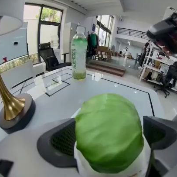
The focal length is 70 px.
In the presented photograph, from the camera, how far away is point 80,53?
0.25m

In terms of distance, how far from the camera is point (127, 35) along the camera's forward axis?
4.40 meters

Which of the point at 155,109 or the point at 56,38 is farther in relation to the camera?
the point at 56,38

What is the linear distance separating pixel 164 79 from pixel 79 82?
2.25m

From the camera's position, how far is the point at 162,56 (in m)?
1.16

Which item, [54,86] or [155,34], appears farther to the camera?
[54,86]

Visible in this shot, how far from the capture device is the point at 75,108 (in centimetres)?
18.7

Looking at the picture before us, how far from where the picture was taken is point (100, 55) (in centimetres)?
340.4

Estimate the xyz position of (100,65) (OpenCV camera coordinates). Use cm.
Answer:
(54.6, -112.3, 306.4)

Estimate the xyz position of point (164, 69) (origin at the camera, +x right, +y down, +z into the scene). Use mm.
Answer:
(2464, -653, 1151)

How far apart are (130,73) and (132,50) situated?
3917mm

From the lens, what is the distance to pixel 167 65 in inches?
42.08

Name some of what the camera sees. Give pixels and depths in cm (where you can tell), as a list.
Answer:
- white dish [137,172]
- cabbage [108,130]
- brass-stemmed lamp [10,105]
- green bottle [78,53]: 24.9 cm

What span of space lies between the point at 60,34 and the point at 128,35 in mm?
5953

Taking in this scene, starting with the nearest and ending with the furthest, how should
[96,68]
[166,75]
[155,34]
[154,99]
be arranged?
[155,34] → [154,99] → [166,75] → [96,68]

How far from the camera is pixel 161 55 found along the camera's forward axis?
3.857 ft

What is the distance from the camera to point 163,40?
0.07 m

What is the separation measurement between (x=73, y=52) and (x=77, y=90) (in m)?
0.15
